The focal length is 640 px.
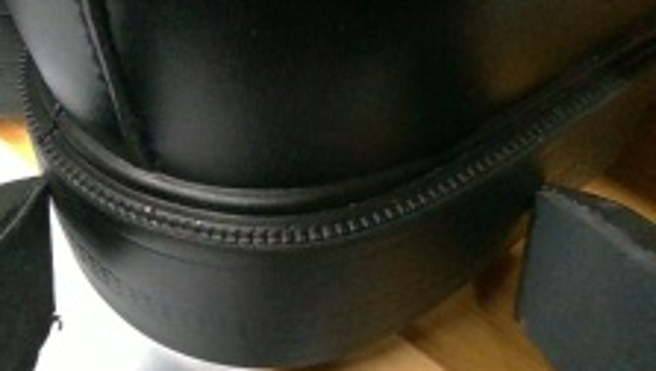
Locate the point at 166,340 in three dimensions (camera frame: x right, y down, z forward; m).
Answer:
(-0.027, 0.026, 0.105)

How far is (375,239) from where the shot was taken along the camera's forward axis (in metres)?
0.072

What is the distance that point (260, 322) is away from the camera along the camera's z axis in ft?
0.312

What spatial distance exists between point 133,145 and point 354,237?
0.031 m

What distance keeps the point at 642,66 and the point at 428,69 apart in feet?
0.094

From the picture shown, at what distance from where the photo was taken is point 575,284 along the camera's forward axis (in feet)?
0.283

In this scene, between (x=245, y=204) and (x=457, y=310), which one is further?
(x=457, y=310)

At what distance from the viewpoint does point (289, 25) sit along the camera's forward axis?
2.51 inches

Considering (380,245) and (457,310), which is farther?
(457,310)

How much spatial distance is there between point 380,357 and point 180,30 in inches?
2.90

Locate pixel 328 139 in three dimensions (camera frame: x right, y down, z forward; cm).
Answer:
(0.0, -0.5, 7.7)

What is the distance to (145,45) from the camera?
0.067 m

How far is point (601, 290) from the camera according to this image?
8.2cm

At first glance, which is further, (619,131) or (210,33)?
(619,131)

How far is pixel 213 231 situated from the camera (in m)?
0.082

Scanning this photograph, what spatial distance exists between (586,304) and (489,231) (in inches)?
0.55

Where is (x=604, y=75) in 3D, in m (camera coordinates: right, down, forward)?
(0.032, -0.013, 0.082)

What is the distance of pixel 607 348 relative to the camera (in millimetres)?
81

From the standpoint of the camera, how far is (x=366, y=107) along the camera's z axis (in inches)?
2.92

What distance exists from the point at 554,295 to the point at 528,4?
3.9 centimetres

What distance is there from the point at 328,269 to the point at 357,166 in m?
0.013
